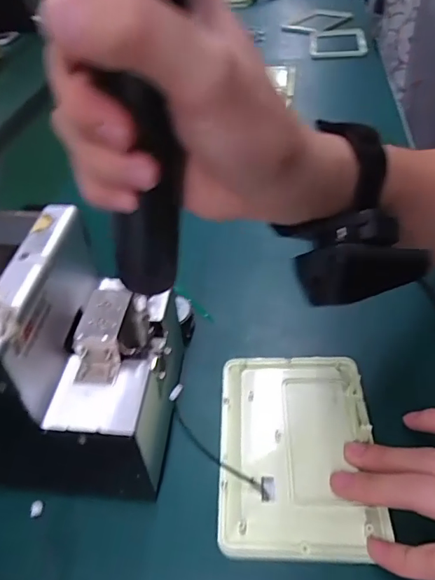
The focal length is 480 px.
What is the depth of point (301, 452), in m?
0.309
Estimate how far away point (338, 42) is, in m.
0.938
